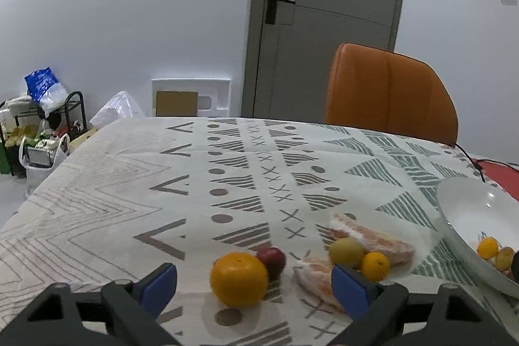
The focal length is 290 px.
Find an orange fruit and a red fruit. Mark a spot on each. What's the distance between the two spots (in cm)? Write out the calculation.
Orange fruit: at (239, 278), depth ≈ 17.9 cm
Red fruit: at (272, 257), depth ≈ 20.9 cm
Difference in the image plane ≈ 2.4 cm
Depth difference = 20.9 - 17.9 = 3.0 cm
Distance = √(difference in the image plane² + depth difference²) = √(2.4² + 3.0²) = 3.8 cm
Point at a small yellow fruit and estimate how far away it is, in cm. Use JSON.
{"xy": [346, 250], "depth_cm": 22.5}
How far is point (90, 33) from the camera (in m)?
1.31
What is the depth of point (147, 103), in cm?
160.3
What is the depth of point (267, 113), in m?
1.71
